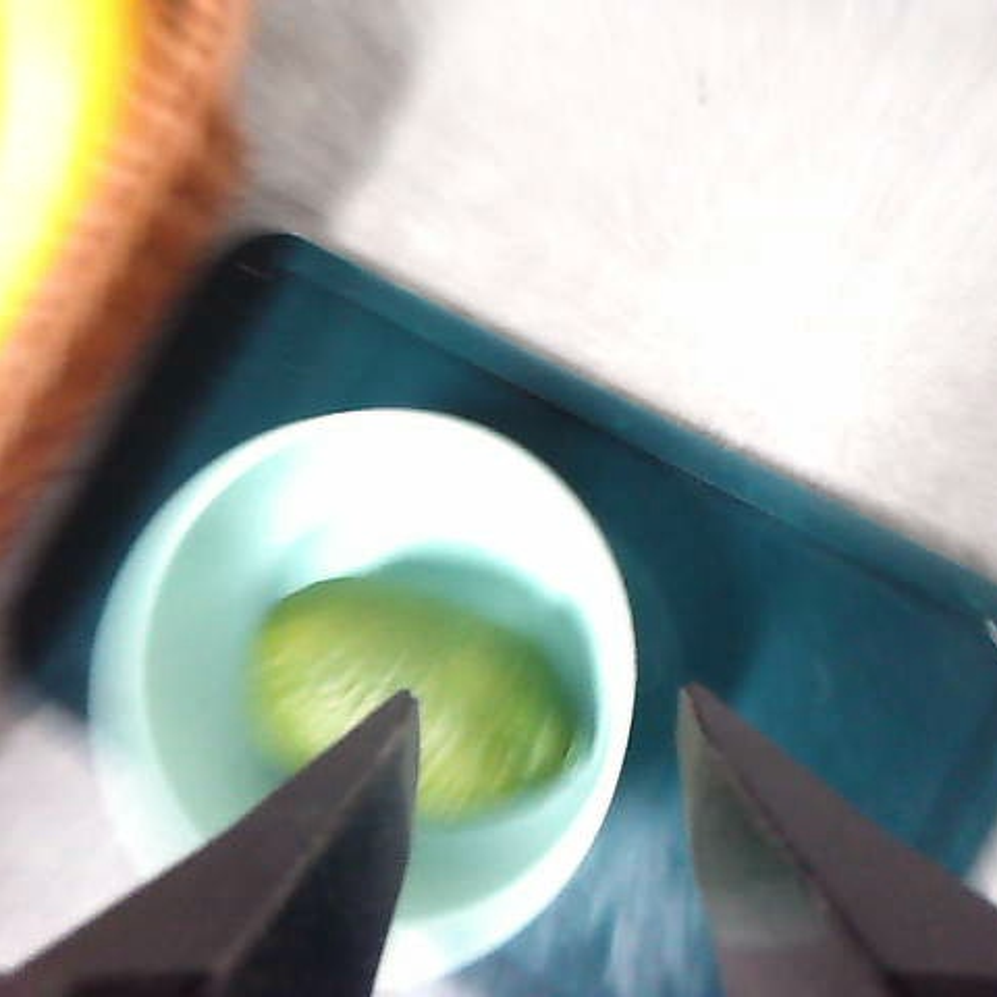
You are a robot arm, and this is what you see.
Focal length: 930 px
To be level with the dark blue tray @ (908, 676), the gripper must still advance 9.4 cm.
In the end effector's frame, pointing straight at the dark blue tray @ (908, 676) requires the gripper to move down.
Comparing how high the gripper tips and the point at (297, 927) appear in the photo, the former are higher.
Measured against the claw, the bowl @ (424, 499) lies left.
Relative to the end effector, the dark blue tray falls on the right.
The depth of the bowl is 24.0 cm.
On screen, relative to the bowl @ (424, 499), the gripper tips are lower.
